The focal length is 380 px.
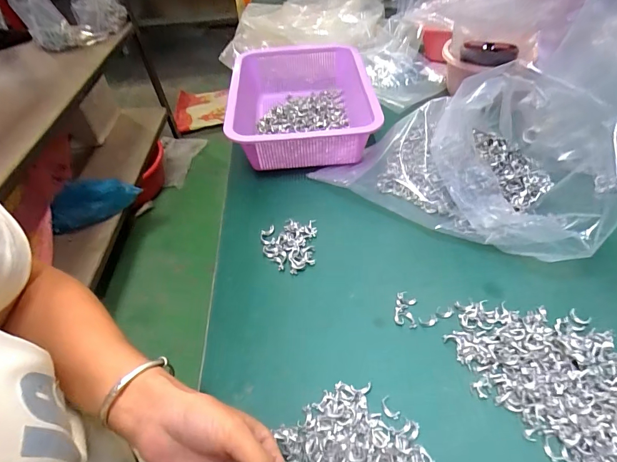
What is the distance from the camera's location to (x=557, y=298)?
39.7cm

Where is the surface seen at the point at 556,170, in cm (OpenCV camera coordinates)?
(35.2, -8.7, 53.6)

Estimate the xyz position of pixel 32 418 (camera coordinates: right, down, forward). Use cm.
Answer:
(-14.3, 9.7, 19.5)

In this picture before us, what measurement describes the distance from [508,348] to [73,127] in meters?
1.70

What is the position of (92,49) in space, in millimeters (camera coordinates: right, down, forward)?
(-782, -660, 1364)

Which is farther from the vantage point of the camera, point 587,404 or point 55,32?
point 55,32

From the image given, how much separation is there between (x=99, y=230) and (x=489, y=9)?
1209mm

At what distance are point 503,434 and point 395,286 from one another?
0.534 ft

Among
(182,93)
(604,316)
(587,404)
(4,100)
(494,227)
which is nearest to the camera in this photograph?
(587,404)

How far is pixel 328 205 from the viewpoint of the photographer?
1.662ft

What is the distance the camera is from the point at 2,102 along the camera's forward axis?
49.88 inches

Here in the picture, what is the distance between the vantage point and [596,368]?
0.34 metres

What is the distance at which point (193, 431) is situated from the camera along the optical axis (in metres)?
0.25

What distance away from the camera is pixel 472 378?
0.35 meters

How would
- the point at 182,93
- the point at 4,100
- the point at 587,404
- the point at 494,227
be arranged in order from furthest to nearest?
the point at 182,93 > the point at 4,100 > the point at 494,227 > the point at 587,404

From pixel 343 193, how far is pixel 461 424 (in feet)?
0.97

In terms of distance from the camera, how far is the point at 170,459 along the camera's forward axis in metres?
0.25

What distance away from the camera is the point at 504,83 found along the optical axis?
1.310 ft

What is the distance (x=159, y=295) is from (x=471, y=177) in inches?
49.10

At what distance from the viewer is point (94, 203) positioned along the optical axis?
1.24 metres

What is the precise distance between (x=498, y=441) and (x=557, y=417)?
54 millimetres

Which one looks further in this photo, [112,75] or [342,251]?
[112,75]

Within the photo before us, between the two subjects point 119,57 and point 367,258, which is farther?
point 119,57
